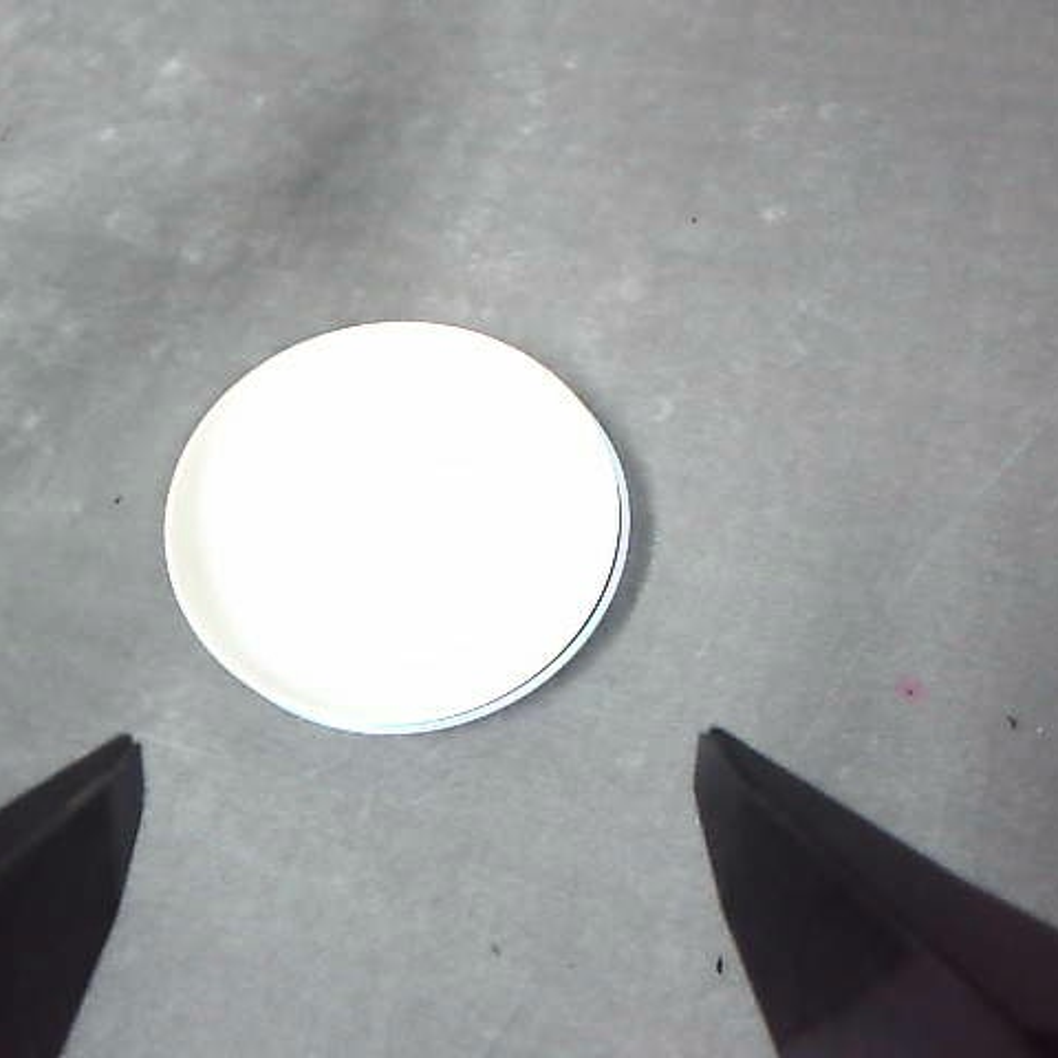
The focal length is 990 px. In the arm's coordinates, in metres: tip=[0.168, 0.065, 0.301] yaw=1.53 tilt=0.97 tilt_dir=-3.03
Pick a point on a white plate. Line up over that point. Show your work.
White plate: at (389, 523)
Going straight down, the gripper lands at: (584, 1038)
Gap right in the picture ≈ -0.072 m
Gap up in the picture ≈ 0.214 m
Picture right, in the arm's axes = (cos(yaw), sin(yaw)) = (cos(1.53), sin(1.53)) = (0.041, 0.999)
Picture up, in the arm's axes = (-sin(yaw), cos(yaw)) = (-0.999, 0.041)
Move = gap right · picture right + gap up · picture up = -0.072 · (0.041, 0.999) + 0.214 · (-0.999, 0.041) = (-0.217, -0.063) m
New position = tip + move = (0.168, 0.065) + (-0.217, -0.063) = (-0.049, 0.002) m
Distance to move = √((-0.217)² + (-0.063)²) = 0.226 m
Lined up before moving (within 0.02 m)? 0.226 ≥ 0.02, so no
